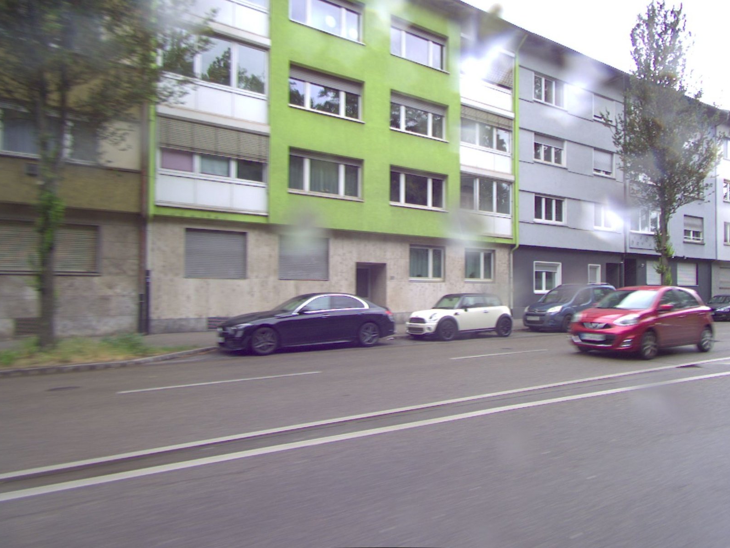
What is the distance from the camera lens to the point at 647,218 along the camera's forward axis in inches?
1034

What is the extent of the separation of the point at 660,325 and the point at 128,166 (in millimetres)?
14396

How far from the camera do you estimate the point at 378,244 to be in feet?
58.0

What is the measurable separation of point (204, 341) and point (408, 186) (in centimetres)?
1015

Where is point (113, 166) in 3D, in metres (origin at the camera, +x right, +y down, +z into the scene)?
(-7.10, -2.92, 13.21)

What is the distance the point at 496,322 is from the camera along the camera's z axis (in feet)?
48.1

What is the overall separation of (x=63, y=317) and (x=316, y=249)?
7746mm

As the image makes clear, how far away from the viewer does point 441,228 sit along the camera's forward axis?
18.7 m

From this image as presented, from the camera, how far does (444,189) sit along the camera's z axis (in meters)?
19.0

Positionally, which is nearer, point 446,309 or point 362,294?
point 446,309

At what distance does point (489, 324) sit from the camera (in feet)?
47.3

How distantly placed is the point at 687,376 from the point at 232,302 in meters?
12.5

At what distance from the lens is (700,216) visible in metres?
29.2

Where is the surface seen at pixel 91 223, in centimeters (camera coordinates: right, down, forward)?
(-769, -138, 1318)

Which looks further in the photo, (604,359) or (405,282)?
(405,282)

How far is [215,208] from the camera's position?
14538mm

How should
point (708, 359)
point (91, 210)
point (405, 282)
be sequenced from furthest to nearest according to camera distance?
point (405, 282)
point (91, 210)
point (708, 359)

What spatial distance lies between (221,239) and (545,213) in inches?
623

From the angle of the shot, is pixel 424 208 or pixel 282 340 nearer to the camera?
pixel 282 340

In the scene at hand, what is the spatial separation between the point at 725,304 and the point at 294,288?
864 inches

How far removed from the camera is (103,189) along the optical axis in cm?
1303

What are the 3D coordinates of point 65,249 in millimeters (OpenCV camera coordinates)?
(-8282, -646, 13009)

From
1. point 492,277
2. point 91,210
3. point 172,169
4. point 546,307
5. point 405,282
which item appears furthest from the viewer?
point 492,277
